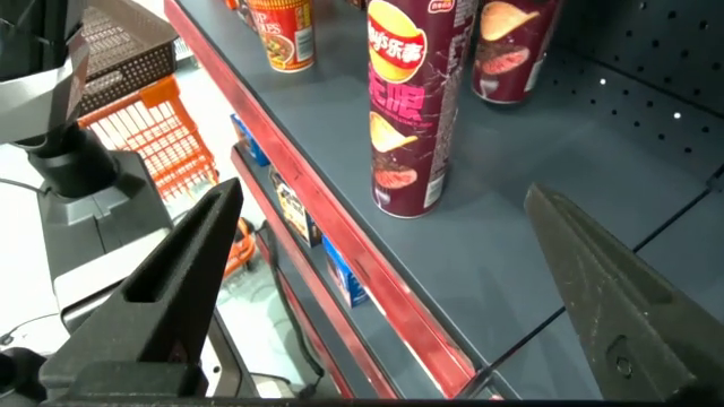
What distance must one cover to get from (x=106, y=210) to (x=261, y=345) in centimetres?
101.0

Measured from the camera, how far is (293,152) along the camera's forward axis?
0.41 metres

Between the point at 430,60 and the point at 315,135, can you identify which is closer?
the point at 430,60

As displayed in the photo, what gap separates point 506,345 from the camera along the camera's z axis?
0.865 feet

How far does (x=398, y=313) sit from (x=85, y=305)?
0.37 m

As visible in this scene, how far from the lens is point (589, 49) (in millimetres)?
381

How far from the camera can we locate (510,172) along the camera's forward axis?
366 mm

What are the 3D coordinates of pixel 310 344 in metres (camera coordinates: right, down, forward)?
(-0.186, 0.512, 1.315)

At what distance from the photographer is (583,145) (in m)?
0.38

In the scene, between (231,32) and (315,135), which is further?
(231,32)

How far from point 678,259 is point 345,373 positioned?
34.79 inches

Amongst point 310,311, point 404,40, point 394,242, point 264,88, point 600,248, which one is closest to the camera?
point 600,248

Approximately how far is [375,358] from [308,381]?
715 millimetres

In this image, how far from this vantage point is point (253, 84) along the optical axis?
1.666 ft

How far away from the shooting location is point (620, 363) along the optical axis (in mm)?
79

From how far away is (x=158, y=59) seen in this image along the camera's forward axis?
2.353ft

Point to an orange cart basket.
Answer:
[170,135]

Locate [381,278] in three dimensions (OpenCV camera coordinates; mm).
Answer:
(16, 68, 321)
